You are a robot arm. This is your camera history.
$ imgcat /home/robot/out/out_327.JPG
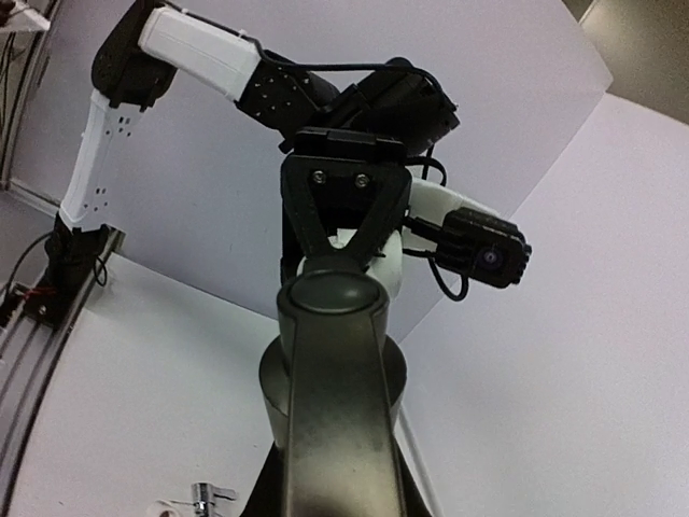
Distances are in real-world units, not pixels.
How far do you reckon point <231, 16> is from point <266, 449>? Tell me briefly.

Close to 71.9 centimeters.

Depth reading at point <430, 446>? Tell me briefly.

Roughly 75.2 centimeters.

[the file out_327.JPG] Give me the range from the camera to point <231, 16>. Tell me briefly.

I'd estimate 51.4 centimeters.

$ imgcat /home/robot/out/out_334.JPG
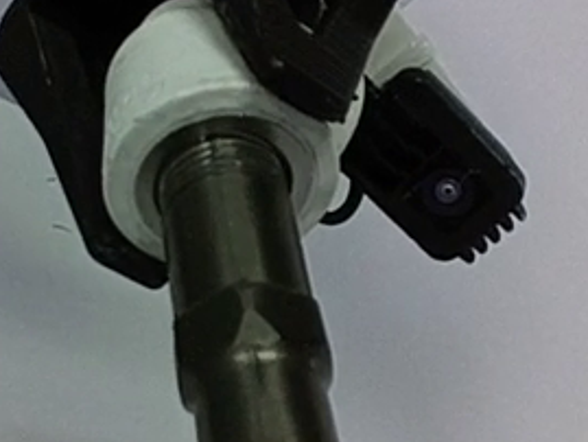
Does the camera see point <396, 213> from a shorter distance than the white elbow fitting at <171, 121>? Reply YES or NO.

NO

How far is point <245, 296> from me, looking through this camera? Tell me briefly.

About 9.0 centimeters from the camera.

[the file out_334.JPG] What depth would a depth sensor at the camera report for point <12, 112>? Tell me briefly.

Estimated at 77.0 centimeters.

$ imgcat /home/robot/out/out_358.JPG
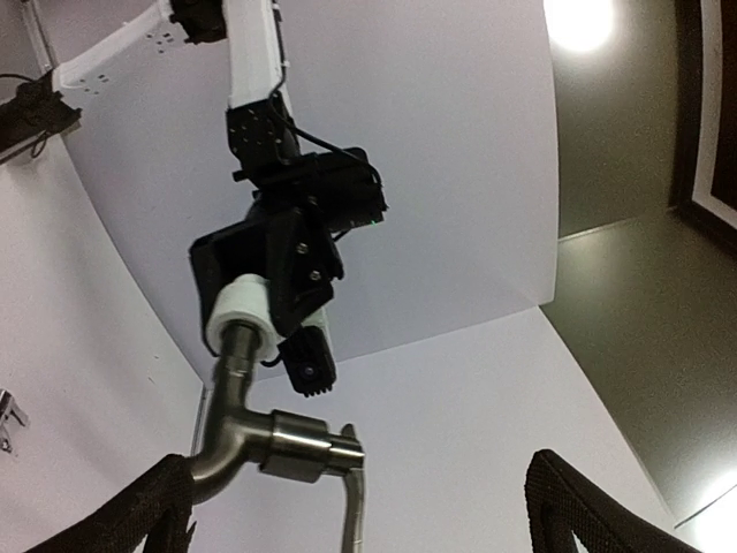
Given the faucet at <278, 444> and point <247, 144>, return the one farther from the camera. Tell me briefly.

Point <247, 144> is further.

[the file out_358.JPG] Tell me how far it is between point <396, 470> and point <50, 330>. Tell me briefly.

That's roughly 67.7 centimeters.

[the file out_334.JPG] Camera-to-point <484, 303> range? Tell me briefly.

Roughly 68.0 centimeters.

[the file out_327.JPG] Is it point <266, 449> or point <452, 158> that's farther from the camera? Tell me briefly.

Point <452, 158> is further away.

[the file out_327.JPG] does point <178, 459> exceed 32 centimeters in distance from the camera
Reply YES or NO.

YES

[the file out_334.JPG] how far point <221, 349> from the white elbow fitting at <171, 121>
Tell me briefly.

It comes to 3.7 centimeters.

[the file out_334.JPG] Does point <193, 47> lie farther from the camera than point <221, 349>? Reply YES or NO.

YES

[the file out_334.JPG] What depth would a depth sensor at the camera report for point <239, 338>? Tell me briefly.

8.7 centimeters.

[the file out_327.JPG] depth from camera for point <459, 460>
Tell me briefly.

About 68.1 centimeters.

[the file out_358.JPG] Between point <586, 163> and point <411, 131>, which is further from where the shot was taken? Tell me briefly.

Point <586, 163> is deeper.

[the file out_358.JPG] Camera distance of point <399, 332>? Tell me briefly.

97.9 centimeters, roughly.

